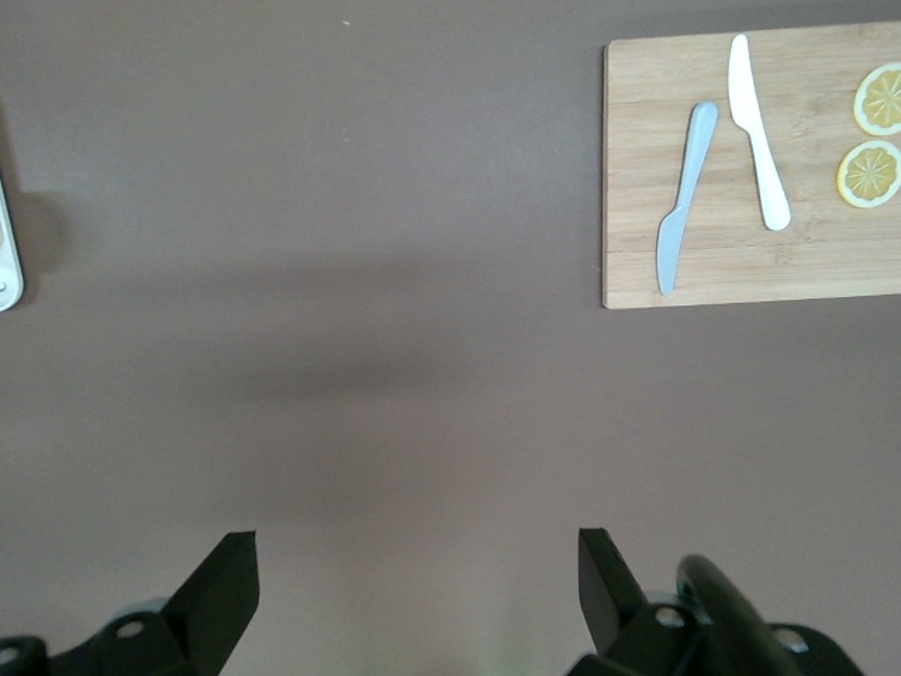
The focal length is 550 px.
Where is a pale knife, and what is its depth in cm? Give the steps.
Position in the image: (742, 95)
Edge pixels: (732, 47), (777, 230)
Apparent size = sqrt((777 - 732)**2 + (230 - 47)**2) = 188 px
True size ~ 17.0 cm
Depth = focal length * true size / apparent size = 550 * 17.0 / 188 = 49.7 cm
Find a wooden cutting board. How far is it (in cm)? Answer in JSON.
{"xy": [839, 249], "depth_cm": 52.0}
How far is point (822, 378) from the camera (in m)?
0.556
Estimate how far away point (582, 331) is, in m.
0.545
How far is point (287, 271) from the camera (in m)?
0.531
